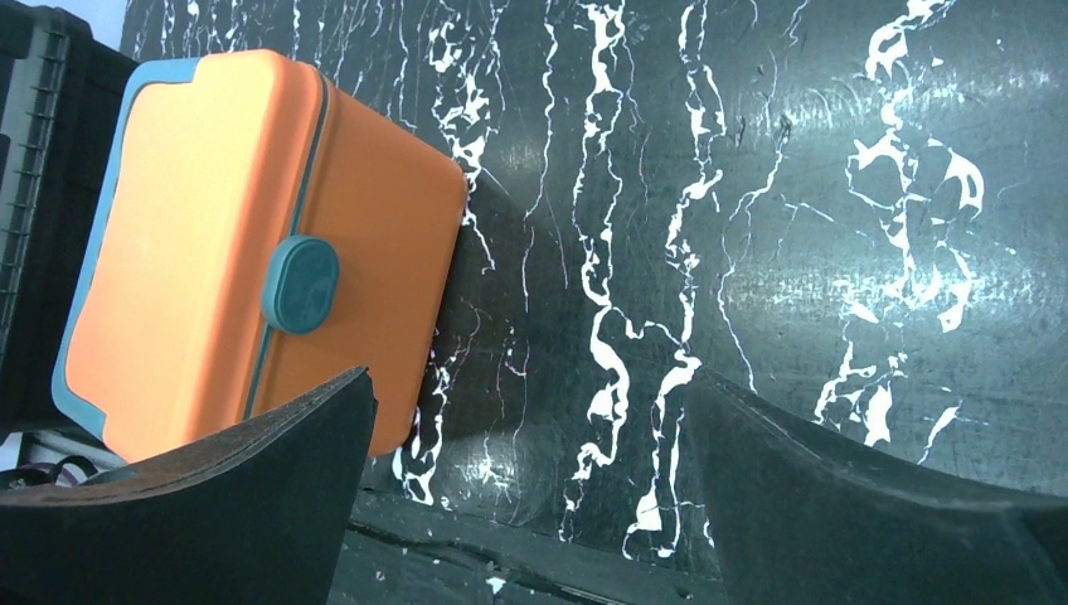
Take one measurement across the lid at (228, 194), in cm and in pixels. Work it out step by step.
Physical span ≈ 18.4 cm
Opposite edges: (165, 443), (265, 50)
Span in pixels = sqrt((265 - 165)^2 + (443 - 50)^2) = 406 px
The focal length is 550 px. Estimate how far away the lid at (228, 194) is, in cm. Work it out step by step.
Distance = focal length * physical span / span in pixels = 550 * 18.4 / 406 = 24.9 cm
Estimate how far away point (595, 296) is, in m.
0.318
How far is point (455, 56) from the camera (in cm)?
40.3
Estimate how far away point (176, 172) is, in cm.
27.1
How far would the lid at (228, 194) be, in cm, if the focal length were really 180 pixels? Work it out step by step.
Distance = focal length * physical span / span in pixels = 180 * 18.4 / 406 = 8.2 cm
